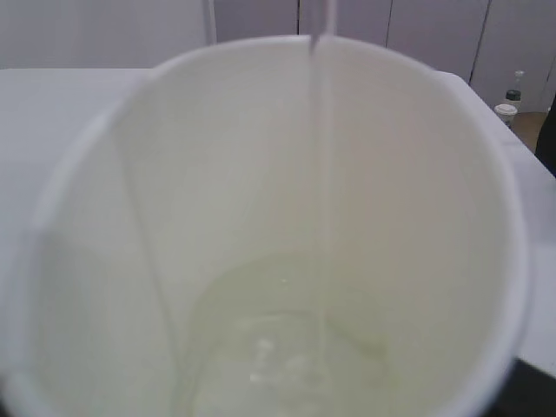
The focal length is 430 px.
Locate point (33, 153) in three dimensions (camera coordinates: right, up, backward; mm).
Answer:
(-216, 36, -381)

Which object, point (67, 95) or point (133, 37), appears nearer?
point (67, 95)

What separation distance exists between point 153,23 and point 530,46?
64.87 inches

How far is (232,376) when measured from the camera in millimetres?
139

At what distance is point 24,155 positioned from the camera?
376 millimetres

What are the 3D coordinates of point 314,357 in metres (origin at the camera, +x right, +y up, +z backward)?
(0.012, -0.055, -0.143)

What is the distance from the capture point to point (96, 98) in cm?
48.5

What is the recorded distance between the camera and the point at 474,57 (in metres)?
1.852

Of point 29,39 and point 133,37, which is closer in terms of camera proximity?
point 29,39

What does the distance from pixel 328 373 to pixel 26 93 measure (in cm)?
50.2

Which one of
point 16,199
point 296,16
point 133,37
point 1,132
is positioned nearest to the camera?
point 16,199

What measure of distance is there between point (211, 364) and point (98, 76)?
1.630ft

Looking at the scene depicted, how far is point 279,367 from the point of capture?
141 millimetres

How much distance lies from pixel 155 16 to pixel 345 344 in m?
0.912

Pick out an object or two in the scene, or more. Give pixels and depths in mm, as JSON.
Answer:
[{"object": "paper cup", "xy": [216, 175], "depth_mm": 132}, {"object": "small bottle", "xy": [514, 94], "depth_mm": 1866}]

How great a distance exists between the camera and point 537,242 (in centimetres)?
28.2

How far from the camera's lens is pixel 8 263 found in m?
0.265

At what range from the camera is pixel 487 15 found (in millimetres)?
1757
